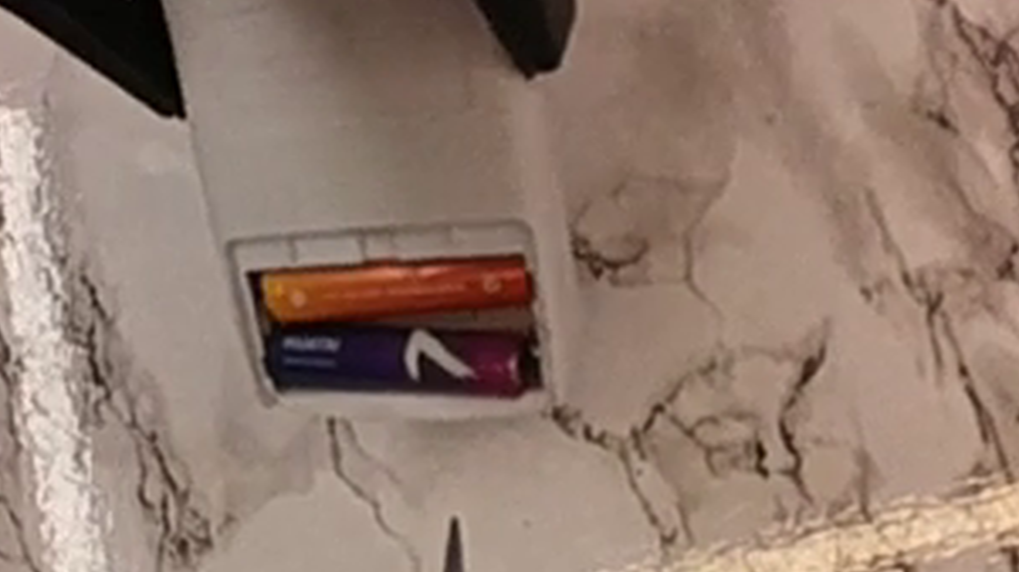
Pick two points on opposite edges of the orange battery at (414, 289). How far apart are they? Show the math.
Physical span ≈ 4.2 cm
Edges: (262, 296), (529, 284)
Span in the image = √((529 - 262)² + (296 - 284)²) = 267 px
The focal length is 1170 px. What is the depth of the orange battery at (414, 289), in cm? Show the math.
Distance from the camera = focal length × physical span / span in the image = 1170 × 4.2 / 267 = 18.4 cm
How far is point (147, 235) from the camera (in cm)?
24.2
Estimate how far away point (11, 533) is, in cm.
23.6
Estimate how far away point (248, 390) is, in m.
0.235
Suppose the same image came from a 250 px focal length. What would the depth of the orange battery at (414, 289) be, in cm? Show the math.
Distance from the camera = focal length × physical span / span in the image = 250 × 4.2 / 267 = 3.9 cm
